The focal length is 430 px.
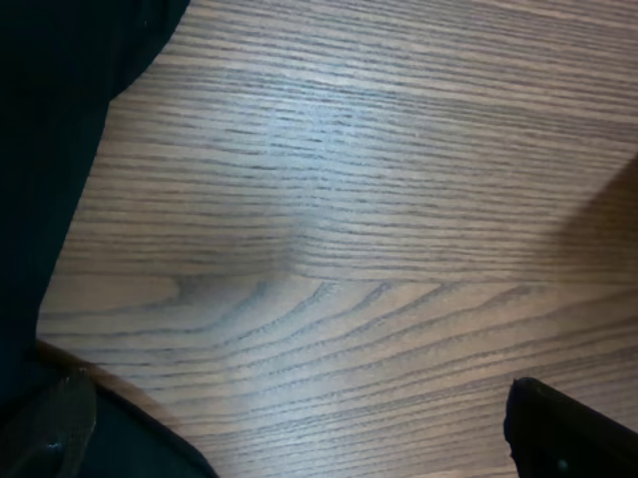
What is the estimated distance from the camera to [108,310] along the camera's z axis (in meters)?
0.185

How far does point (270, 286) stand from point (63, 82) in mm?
117

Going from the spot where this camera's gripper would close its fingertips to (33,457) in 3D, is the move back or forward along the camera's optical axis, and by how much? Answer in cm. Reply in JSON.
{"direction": "back", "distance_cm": 2.1}

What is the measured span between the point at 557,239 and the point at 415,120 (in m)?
0.110

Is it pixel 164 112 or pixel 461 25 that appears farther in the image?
pixel 461 25

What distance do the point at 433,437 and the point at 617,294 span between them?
0.460ft

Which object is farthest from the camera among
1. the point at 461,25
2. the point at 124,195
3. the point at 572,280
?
the point at 572,280

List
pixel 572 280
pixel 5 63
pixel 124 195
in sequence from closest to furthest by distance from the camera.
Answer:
pixel 5 63, pixel 124 195, pixel 572 280

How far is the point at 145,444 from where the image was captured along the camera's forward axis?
0.645ft

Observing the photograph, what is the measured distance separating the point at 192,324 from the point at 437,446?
0.539ft

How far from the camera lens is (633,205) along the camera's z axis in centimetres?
25.1

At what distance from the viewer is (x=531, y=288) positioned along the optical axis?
0.245m

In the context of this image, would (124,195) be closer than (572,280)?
Yes

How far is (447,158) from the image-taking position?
212mm

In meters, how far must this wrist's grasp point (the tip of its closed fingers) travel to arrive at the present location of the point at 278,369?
0.125

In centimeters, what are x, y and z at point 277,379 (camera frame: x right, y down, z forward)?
(-2.1, 7.0, 21.6)

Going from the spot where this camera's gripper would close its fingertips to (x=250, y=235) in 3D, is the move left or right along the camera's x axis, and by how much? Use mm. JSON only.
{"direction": "left", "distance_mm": 27}

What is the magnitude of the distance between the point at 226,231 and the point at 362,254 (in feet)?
0.218

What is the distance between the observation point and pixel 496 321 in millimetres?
245

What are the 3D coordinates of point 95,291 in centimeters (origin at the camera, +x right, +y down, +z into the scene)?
(-9.7, 2.3, 18.2)

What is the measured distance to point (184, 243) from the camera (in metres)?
0.187

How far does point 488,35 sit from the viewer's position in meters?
0.202

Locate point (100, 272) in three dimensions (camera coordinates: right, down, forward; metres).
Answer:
(-0.094, 0.014, 0.180)

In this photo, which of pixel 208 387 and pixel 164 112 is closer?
pixel 164 112

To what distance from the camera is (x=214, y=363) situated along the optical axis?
0.205m

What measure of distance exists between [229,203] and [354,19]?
9.5cm

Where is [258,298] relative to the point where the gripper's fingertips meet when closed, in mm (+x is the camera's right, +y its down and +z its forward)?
(-24, -6, 108)
